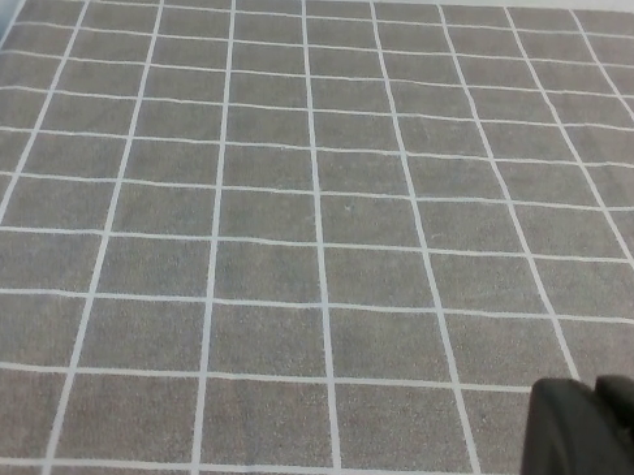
the surface at [409, 432] → the surface at [396, 270] length (millimeters) = 90
camera range to the surface at [371, 466] (millimeters) = 285
extra camera distance the surface at [228, 250] compared to the surface at [443, 415] (millimeters) = 57
camera range to the surface at [396, 270] (millimeters) = 368
the surface at [41, 18] to the surface at [443, 415] dist (millimeters) = 377
measured distance the surface at [228, 250] to the surface at [581, 225] (millimeters) = 183
